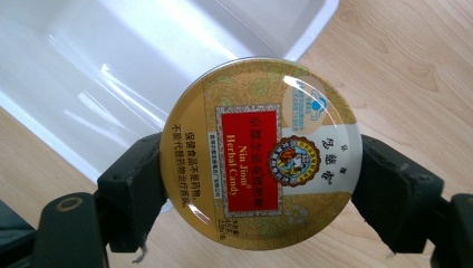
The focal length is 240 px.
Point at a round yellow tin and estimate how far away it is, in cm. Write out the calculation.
Location: (260, 156)
Edges: (181, 98), (340, 212)
Size in pixels = √((340 − 181)² + (212 − 98)²) = 196 px
Actual size ≈ 6.6 cm
Depth = focal length × actual size / size in pixels = 240 × 6.6 / 196 = 8.1 cm
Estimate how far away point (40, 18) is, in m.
0.253
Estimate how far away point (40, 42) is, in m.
0.254
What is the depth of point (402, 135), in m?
0.259
